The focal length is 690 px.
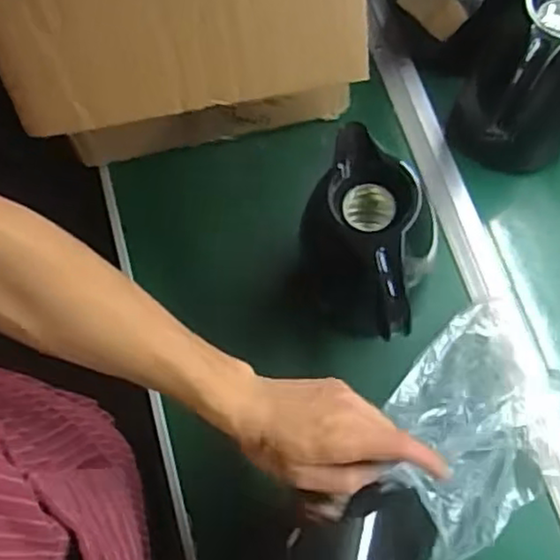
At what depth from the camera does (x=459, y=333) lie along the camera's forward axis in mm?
638

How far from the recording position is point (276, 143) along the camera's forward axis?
2.521 ft

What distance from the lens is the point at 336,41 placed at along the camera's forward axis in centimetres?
54.7

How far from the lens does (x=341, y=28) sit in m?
0.54

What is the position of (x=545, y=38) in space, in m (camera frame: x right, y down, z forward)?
(0.225, -0.205, 0.575)

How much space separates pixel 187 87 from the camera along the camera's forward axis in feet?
1.87

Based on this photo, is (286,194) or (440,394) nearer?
(440,394)

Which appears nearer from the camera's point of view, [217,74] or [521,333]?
[217,74]

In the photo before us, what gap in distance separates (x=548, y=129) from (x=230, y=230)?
0.38 metres

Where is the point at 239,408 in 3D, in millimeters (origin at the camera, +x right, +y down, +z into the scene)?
(-29, 93, 502)

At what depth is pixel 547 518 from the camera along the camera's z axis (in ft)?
2.03

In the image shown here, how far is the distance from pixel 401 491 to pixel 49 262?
316 millimetres

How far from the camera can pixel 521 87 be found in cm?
60.5

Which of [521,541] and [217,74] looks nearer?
[217,74]

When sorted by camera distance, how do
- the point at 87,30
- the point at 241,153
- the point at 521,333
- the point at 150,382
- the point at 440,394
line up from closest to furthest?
1. the point at 150,382
2. the point at 87,30
3. the point at 440,394
4. the point at 521,333
5. the point at 241,153

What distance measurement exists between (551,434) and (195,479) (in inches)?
13.04

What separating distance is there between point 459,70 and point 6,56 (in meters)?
0.47

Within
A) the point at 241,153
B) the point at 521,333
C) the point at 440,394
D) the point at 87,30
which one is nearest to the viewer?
the point at 87,30

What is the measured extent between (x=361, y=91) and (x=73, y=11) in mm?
353

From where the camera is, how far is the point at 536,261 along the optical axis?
2.350 feet

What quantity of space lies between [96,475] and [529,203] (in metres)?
0.51

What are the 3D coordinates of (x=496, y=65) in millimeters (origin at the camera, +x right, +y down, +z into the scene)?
(230, -227, 721)

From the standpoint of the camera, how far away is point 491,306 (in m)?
0.65
